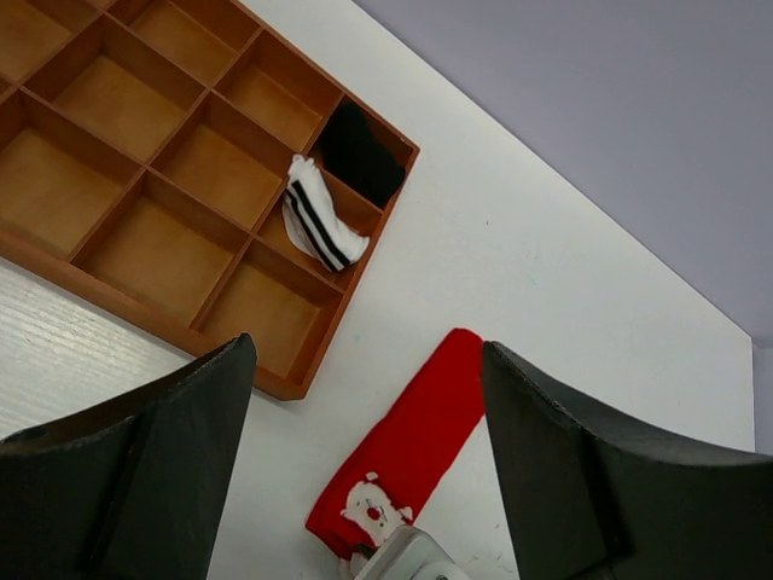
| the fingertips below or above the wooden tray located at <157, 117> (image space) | below |
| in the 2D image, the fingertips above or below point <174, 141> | below |
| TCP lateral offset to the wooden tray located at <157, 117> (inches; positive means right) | -7.0 |
